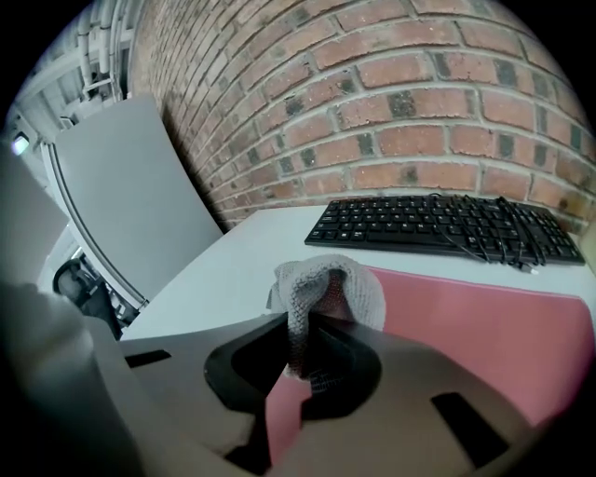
Q1. how much deeper in the frame is point (283, 168) than point (399, 170)
Measure in m.
A1. 0.129 meters

Q2. Under 0.5 meters from the camera, point (346, 177)? Reply YES or NO.
A2. YES

Q3. From where this photo was taken, how far away is point (207, 207) (m)?
A3. 0.785 meters

Q4. Give me the direct distance from point (207, 207) to point (283, 168). Measure in m.
A4. 0.711 meters

Q5. Say the depth of point (219, 237). Measure in m.
A5. 0.675 meters

Q6. Is point (400, 316) less than 0.2 meters from the camera? Reply YES or NO.
A6. YES

Q7. What is the distance between the camera and point (280, 135) (m)?
A7. 0.271 meters

